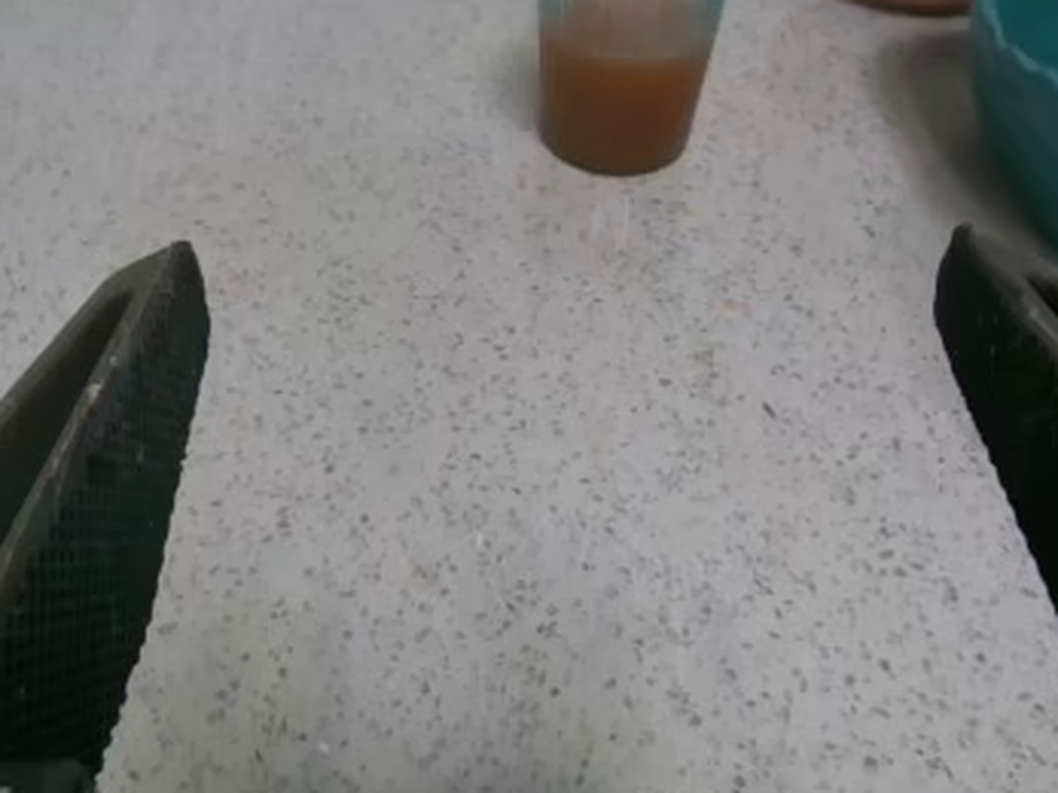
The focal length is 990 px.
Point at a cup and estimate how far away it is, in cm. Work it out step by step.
Location: (632, 16)
Opposite edges: (538, 24), (718, 24)
Apparent span = 718 - 538 = 180 px
True span ~ 7.4 cm
Distance from the camera = focal length * true span / apparent span = 990 * 7.4 / 180 = 40.7 cm
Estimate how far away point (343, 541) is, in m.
0.31
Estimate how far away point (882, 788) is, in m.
0.26
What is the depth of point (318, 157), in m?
0.46
